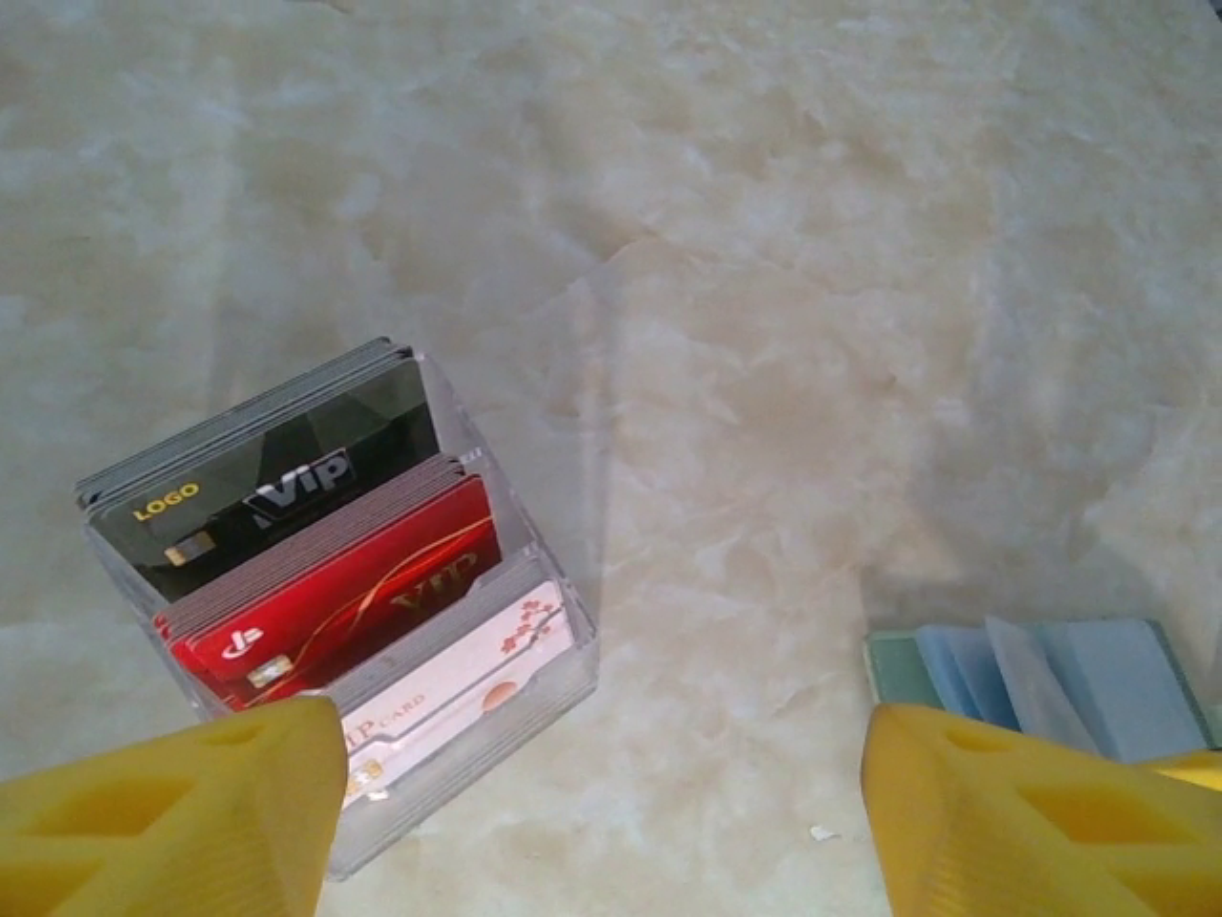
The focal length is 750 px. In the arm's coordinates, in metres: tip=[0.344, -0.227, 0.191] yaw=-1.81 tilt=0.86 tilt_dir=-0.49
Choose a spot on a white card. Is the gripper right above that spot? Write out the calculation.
White card: pixel (457, 684)
Spot straight below the gripper: (458, 746)
Error right in the image ≈ -0.004 m
Error up in the image ≈ 0.017 m
Image right, in the arm's axes = (cos(yaw), sin(yaw)) = (cos(-1.81), sin(-1.81)) = (-0.237, -0.972)
Image up, in the arm's axes = (-sin(yaw), cos(yaw)) = (0.972, -0.237)
Move = error right × image right + error up × image up = -0.004 × (-0.237, -0.972) + 0.017 × (0.972, -0.237) = (0.017, 0.000) m
Target = tip + move = (0.344, -0.227) + (0.017, 0.000) = (0.361, -0.227) m
Distance to move = √(0.017² + 0.000²) = 0.017 m
Lined up (within 0.02 m)? 0.017 < 0.02, so yes
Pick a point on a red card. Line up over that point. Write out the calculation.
Red card: pixel (354, 602)
Spot straight below the gripper: (458, 746)
Error right in the image ≈ -0.036 m
Error up in the image ≈ 0.038 m
Image right, in the arm's axes = (cos(yaw), sin(yaw)) = (cos(-1.81), sin(-1.81)) = (-0.237, -0.972)
Image up, in the arm's axes = (-sin(yaw), cos(yaw)) = (0.972, -0.237)
Move = error right × image right + error up × image up = -0.036 × (-0.237, -0.972) + 0.038 × (0.972, -0.237) = (0.045, 0.026) m
Target = tip + move = (0.344, -0.227) + (0.045, 0.026) = (0.389, -0.201) m
Distance to move = √(0.045² + 0.026²) = 0.052 m
Lined up before moving (within 0.02 m)? 0.052 ≥ 0.02, so no
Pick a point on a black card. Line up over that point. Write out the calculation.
Black card: pixel (268, 490)
Spot straight below the gripper: (458, 746)
Error right in the image ≈ -0.062 m
Error up in the image ≈ 0.064 m
Image right, in the arm's axes = (cos(yaw), sin(yaw)) = (cos(-1.81), sin(-1.81)) = (-0.237, -0.972)
Image up, in the arm's axes = (-sin(yaw), cos(yaw)) = (0.972, -0.237)
Move = error right × image right + error up × image up = -0.062 × (-0.237, -0.972) + 0.064 × (0.972, -0.237) = (0.077, 0.045) m
Target = tip + move = (0.344, -0.227) + (0.077, 0.045) = (0.421, -0.182) m
Distance to move = √(0.077² + 0.045²) = 0.089 m
Lined up before moving (within 0.02 m)? 0.089 ≥ 0.02, so no
